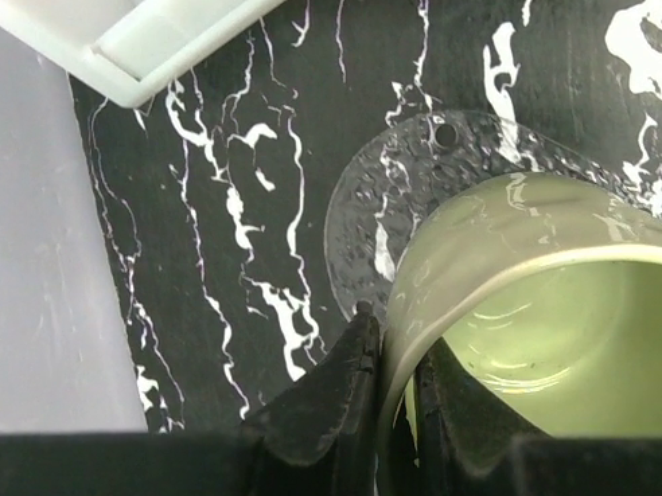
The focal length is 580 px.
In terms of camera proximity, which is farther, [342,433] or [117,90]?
[117,90]

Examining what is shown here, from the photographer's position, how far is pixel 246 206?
0.274m

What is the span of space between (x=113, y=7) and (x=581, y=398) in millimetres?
238

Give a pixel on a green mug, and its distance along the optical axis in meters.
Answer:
(600, 334), 0.176 meters

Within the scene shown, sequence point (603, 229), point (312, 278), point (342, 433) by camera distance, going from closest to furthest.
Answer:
point (342, 433) → point (603, 229) → point (312, 278)

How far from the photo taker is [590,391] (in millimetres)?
172

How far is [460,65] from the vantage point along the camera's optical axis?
0.733 ft

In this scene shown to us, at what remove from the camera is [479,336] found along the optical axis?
0.627 ft

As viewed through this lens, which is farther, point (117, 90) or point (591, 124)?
point (117, 90)

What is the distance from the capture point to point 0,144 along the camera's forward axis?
0.275 metres

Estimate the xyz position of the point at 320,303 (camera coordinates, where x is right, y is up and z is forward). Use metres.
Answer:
(-0.004, -0.025, 0.270)

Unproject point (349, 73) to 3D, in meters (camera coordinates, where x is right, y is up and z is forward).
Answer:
(0.008, 0.072, 0.242)

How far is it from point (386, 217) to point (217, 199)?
0.271 feet

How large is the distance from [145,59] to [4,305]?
0.417 feet

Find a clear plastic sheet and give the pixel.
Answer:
[385,186]

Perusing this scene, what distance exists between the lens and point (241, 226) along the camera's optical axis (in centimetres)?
27.8

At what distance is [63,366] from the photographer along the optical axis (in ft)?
0.979

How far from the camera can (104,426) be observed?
31.7 cm

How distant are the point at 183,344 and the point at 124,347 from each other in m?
0.037
